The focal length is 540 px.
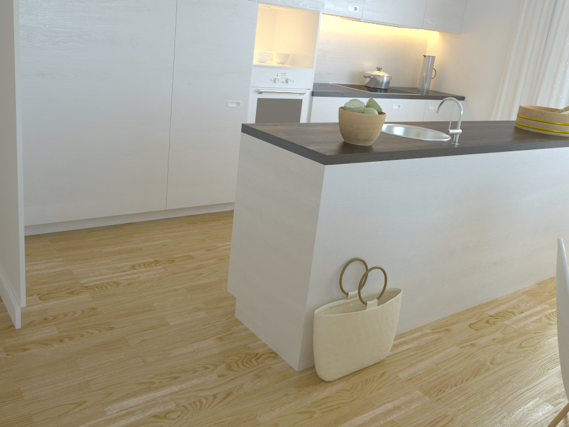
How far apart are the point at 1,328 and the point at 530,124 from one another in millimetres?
3151

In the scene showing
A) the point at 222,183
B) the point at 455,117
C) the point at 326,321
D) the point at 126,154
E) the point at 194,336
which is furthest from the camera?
the point at 455,117

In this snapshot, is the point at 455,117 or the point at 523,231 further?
the point at 455,117

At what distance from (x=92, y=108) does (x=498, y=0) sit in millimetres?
3872

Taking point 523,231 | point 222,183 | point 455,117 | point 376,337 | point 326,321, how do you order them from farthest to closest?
point 455,117 > point 222,183 > point 523,231 > point 376,337 > point 326,321

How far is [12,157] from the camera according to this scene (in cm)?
226

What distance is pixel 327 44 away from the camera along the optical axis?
192 inches

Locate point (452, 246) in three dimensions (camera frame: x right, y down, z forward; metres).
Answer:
(0.86, 0.17, 2.77)

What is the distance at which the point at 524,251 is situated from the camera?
3279mm

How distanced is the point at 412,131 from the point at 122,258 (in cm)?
182

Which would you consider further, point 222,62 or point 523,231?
point 222,62

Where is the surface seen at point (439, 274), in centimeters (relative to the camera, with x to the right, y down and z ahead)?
(79, 31, 278)

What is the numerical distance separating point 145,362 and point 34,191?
148 centimetres

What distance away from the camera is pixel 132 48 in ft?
10.7

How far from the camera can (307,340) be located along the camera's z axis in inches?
91.4

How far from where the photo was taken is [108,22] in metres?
3.13

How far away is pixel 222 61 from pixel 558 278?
275 centimetres

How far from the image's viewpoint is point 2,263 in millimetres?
2661

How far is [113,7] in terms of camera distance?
123 inches

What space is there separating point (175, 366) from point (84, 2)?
2075mm

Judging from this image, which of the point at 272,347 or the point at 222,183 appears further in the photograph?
the point at 222,183

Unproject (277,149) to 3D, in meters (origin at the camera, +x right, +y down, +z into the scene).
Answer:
(-0.03, -0.27, 2.29)

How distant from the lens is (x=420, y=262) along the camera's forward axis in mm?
2642
